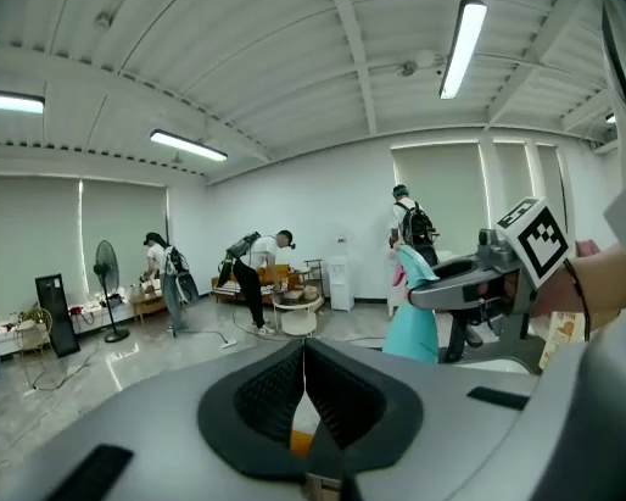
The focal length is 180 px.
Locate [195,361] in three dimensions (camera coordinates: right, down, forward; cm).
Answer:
(-122.0, 117.9, 153.2)

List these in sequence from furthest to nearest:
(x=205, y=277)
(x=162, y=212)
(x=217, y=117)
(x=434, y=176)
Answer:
(x=205, y=277), (x=162, y=212), (x=434, y=176), (x=217, y=117)

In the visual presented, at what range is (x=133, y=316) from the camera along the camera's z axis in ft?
7.173

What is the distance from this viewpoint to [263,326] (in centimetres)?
230.4

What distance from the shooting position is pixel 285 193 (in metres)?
3.380

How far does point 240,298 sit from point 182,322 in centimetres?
118.0

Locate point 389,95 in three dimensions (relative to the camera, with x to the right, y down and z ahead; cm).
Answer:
(99.0, -194.0, 184.0)

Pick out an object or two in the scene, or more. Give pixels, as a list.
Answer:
- bottle (408, 323)

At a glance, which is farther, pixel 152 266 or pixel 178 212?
pixel 178 212

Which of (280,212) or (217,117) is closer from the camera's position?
(217,117)

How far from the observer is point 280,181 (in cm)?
338.8

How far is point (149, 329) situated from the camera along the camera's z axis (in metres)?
2.036

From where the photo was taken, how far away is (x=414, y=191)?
275.0 cm

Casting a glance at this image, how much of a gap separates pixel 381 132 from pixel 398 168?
25.77 inches

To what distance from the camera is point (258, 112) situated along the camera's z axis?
6.631 ft

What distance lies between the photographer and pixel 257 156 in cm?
290.7

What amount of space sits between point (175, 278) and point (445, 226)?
13.387 ft

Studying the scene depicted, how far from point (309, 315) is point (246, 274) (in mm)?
942
